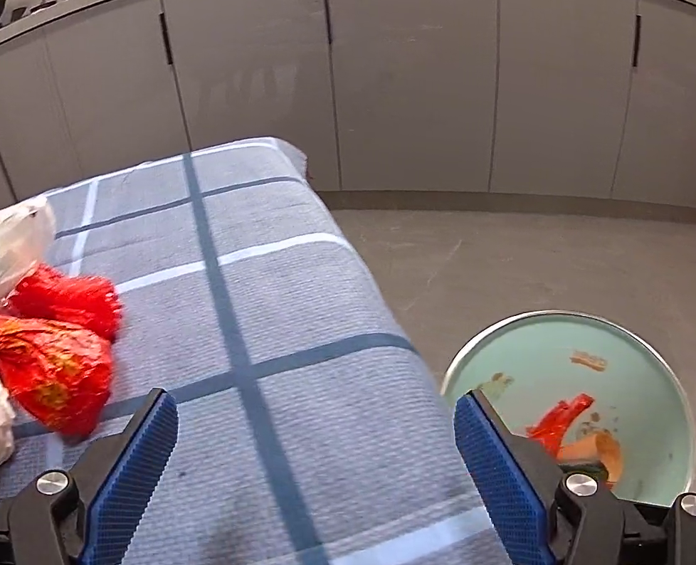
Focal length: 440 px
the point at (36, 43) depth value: 93.7 centimetres
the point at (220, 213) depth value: 33.4 centimetres
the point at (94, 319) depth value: 21.3 centimetres
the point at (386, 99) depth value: 105.8 centimetres
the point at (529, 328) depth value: 35.4 centimetres
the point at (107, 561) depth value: 6.0 centimetres
